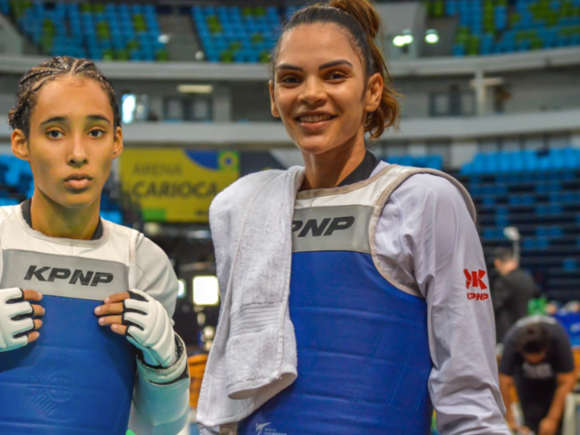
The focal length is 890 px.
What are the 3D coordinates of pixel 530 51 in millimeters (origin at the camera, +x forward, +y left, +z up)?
(23416, -6230, 4303)

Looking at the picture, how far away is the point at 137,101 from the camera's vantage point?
76.3 feet

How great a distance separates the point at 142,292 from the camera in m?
1.74

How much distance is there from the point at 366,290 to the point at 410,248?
4.2 inches

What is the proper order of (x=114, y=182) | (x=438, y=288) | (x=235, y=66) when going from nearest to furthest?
1. (x=438, y=288)
2. (x=114, y=182)
3. (x=235, y=66)

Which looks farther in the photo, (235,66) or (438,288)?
(235,66)

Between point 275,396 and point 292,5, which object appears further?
point 292,5

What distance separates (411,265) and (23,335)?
71cm

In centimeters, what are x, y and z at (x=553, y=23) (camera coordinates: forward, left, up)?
(2430, -710, 522)

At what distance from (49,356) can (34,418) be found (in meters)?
0.12

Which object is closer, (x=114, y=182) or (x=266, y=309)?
(x=266, y=309)

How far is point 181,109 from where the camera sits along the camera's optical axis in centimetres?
2402

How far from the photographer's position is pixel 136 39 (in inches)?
950

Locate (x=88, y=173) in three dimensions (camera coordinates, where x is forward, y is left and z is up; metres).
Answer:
(1.75, 0.40, 0.09)

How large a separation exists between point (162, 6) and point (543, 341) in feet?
71.8

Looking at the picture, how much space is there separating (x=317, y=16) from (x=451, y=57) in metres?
23.0

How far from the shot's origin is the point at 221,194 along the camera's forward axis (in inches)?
72.2

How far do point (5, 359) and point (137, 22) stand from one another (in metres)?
24.2

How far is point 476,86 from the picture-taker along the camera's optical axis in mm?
23885

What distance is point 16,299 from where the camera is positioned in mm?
1613

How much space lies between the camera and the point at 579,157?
2098cm

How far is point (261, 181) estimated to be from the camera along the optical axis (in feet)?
5.92

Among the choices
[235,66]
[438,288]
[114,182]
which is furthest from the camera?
[235,66]
